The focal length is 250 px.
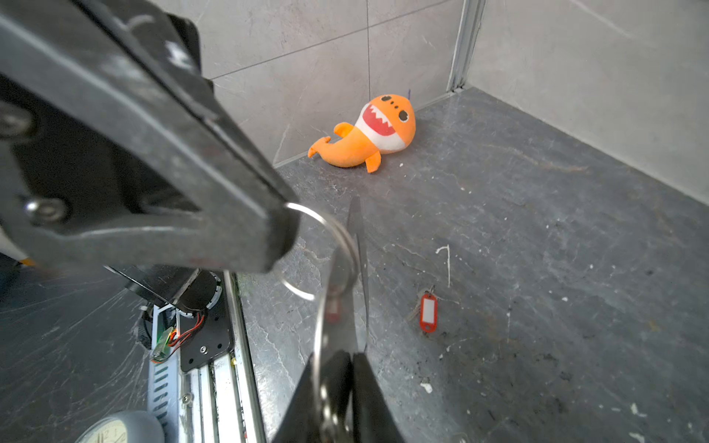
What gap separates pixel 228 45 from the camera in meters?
0.47

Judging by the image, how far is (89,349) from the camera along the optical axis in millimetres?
377

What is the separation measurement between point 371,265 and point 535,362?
8.91 inches

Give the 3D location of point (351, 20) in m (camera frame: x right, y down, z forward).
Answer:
(0.029, -0.405, 0.533)

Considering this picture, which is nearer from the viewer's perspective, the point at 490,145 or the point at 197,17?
the point at 197,17

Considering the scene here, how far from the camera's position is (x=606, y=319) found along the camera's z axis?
1.012 feet

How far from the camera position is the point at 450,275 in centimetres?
36.9

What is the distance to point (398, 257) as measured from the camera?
15.71 inches

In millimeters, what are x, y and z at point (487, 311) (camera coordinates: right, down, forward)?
(200, 112, 333)

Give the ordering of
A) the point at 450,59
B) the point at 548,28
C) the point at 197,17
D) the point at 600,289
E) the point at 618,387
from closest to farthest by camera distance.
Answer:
the point at 618,387
the point at 600,289
the point at 197,17
the point at 548,28
the point at 450,59

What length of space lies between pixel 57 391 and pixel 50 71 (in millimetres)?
519

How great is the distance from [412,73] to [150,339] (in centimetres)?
78.5

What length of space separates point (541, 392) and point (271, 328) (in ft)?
1.10

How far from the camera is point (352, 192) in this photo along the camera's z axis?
502 mm

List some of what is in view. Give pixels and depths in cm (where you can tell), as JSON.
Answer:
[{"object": "keyring", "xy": [339, 232]}, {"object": "red-tagged key", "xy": [429, 312], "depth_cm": 33.8}, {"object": "orange shark toy", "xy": [369, 133], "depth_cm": 49.6}]

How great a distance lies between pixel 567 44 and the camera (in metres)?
0.48

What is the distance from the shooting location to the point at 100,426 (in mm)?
271

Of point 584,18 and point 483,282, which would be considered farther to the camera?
point 584,18
